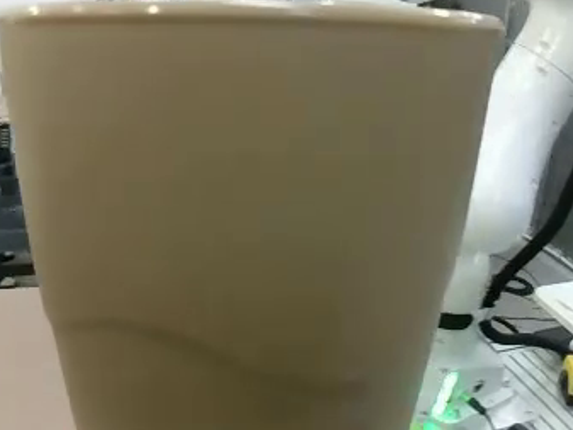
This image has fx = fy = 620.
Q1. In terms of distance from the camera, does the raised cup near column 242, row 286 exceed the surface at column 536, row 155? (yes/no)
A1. No

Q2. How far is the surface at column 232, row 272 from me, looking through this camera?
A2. ~2.8 in

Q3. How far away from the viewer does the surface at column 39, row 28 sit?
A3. ~2.5 in

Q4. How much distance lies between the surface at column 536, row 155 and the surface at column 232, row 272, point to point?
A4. ~27.4 in

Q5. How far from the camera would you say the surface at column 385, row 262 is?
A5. ~2.9 in

